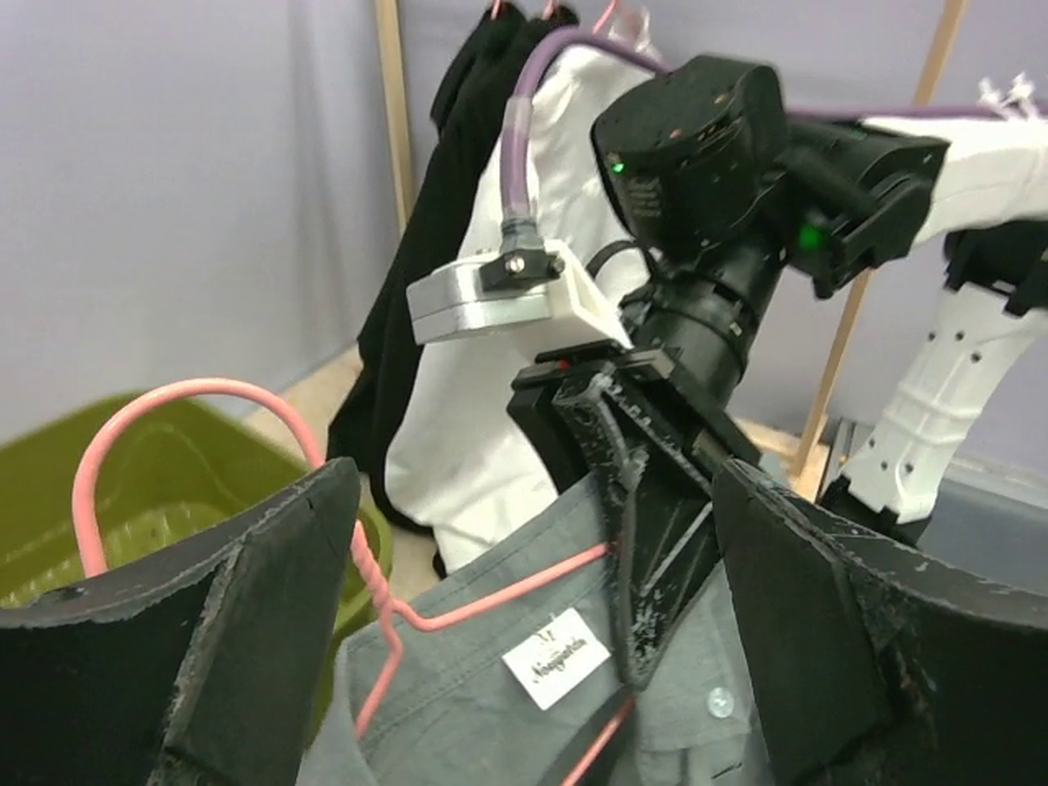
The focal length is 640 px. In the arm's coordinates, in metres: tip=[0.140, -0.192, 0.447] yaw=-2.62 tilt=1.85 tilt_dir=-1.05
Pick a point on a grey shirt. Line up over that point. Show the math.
Grey shirt: at (456, 721)
Going straight down, the gripper lands at: (539, 757)
Error right in the image ≈ -0.028 m
Error up in the image ≈ 0.004 m
Image right, in the arm's axes = (cos(yaw), sin(yaw)) = (cos(-2.62), sin(-2.62)) = (-0.867, -0.498)
Image up, in the arm's axes = (-sin(yaw), cos(yaw)) = (0.498, -0.867)
Move = error right * image right + error up * image up = -0.028 * (-0.867, -0.498) + 0.004 * (0.498, -0.867) = (0.026, 0.010) m
Target = tip + move = (0.140, -0.192) + (0.026, 0.010) = (0.166, -0.182) m
Distance to move = sqrt(0.026^2 + 0.010^2) = 0.028 m
Lined up before the move (within 0.02 m)? 0.028 >= 0.02, so no
